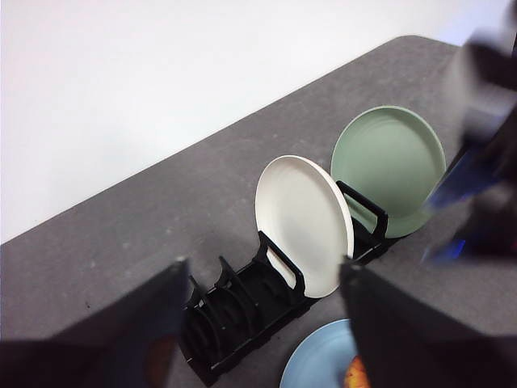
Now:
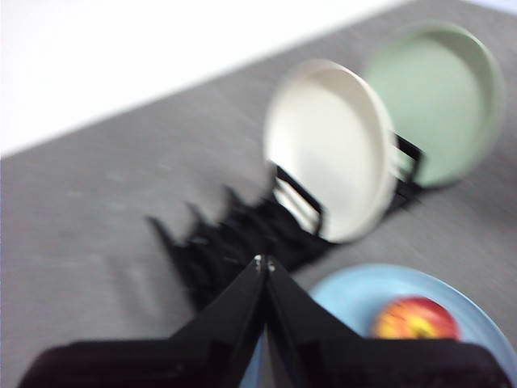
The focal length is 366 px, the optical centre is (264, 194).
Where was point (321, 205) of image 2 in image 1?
[297, 269]
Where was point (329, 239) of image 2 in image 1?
[309, 296]
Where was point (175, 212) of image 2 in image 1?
hidden
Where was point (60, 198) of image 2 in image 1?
[80, 269]
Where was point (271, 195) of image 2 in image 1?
[259, 256]
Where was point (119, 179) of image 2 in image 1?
[129, 246]
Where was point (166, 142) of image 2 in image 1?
[168, 206]
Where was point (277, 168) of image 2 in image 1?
[262, 235]
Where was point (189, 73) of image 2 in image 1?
[185, 136]
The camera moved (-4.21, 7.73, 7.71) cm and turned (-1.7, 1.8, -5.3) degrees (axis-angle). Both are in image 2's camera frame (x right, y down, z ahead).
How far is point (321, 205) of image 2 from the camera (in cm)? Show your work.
In image 1: (297, 269)
Lens distortion: small
Without the rotation = (297, 269) rotated by (1.7, -1.8, 5.3) degrees = (279, 260)
Shift in y = 260 − 205 = 55 px
Pixels from centre = 260 − 194 = 66 px
Depth = (focal length × move down − pixels from centre × move ahead) / shift = (366 × 7.73 − 66 × 7.71) / 55 = (2829.18 − 508.86) / 55 = 2320.32 / 55 = 42.2 cm
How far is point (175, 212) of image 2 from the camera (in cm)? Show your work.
In image 1: hidden, so can't triangulate
Depth ≈ 53.8 cm
